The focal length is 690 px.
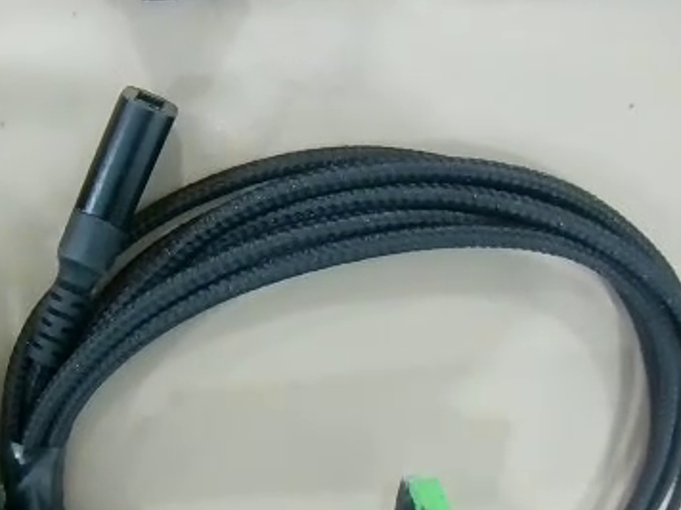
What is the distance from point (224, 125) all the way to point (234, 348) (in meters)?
0.045

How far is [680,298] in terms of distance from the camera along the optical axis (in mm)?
139

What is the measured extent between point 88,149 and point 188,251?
0.092ft

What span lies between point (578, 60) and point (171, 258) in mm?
91

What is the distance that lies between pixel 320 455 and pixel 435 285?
0.046m

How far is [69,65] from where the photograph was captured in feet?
0.392

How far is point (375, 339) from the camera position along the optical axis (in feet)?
0.477

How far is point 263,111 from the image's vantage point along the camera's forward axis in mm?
128

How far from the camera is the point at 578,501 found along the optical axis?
0.169 meters

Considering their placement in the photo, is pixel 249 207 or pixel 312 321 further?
pixel 312 321

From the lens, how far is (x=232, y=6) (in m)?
0.122

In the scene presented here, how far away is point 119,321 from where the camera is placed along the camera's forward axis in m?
0.120

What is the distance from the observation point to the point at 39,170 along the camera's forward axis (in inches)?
4.88

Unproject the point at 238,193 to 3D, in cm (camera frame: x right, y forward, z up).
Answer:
(-1.8, 12.5, 1.1)

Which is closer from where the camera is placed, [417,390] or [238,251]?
[238,251]

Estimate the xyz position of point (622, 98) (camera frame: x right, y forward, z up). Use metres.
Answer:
(0.061, 0.139, 0.034)

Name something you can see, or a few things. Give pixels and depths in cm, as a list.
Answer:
- braided coil [440,201]: 12.4 cm

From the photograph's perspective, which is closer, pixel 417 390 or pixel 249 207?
pixel 249 207
